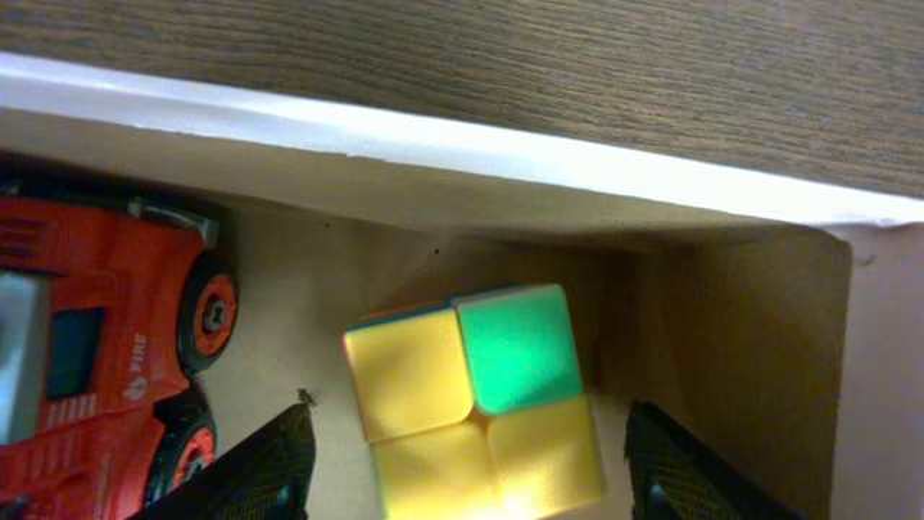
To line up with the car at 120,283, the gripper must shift left.
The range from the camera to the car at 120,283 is 9.6 cm.
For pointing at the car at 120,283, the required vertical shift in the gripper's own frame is up.
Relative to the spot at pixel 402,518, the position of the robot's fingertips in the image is higher.
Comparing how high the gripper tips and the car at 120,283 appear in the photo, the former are lower.
